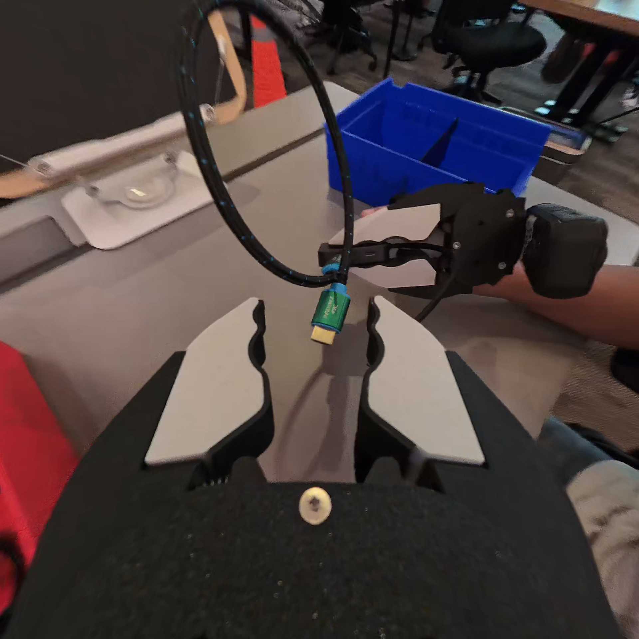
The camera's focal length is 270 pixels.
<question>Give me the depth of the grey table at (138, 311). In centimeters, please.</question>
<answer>~34.4 cm</answer>
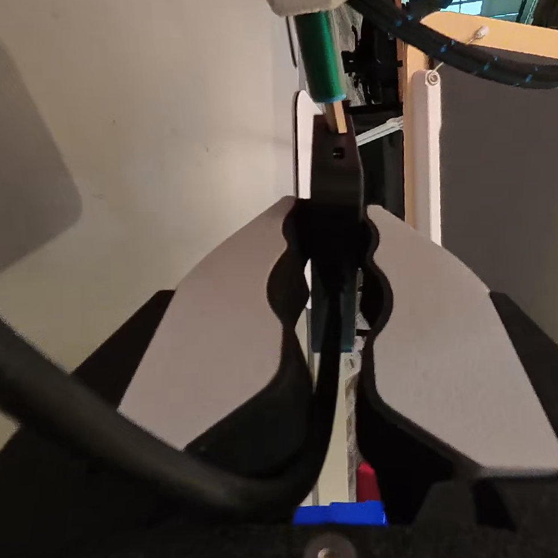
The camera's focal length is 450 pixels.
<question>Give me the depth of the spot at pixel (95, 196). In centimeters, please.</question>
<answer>~19.3 cm</answer>
